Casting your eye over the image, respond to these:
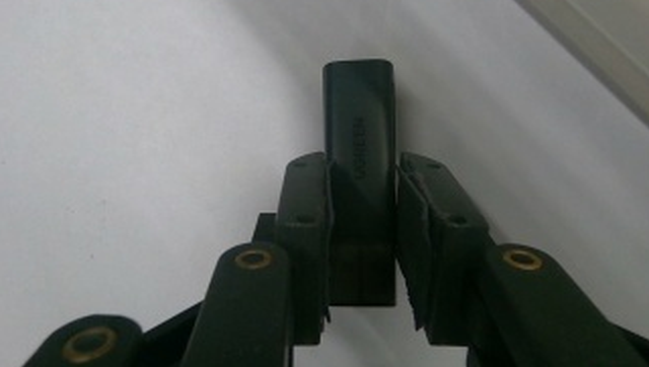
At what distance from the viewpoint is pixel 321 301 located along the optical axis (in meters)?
0.077

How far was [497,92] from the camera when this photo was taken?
0.420 feet

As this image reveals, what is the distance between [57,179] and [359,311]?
9.4 centimetres

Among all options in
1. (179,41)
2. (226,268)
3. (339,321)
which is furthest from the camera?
(179,41)

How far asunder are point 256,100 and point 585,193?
9.7 cm

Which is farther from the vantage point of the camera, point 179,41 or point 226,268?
point 179,41

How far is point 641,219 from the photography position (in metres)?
0.118

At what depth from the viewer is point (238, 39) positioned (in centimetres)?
13.6

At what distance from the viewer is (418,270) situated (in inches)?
3.26

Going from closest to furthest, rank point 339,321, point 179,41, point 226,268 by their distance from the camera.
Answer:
point 226,268
point 339,321
point 179,41

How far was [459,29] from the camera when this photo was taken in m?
0.133

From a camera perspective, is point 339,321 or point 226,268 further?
point 339,321

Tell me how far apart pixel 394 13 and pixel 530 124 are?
0.173 feet

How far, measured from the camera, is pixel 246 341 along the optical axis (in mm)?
55

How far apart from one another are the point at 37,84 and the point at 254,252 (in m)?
0.107

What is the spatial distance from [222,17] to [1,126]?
0.244ft

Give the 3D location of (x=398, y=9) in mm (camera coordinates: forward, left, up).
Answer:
(136, -23, 54)

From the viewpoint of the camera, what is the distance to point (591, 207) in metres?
0.119

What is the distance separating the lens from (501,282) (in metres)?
0.065

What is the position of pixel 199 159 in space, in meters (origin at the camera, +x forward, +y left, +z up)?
(0.128, 0.036, 0.007)

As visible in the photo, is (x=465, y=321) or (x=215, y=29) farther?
(x=215, y=29)

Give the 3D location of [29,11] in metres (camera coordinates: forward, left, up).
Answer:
(0.141, 0.095, 0.055)

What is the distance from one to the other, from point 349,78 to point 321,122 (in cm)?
3.0
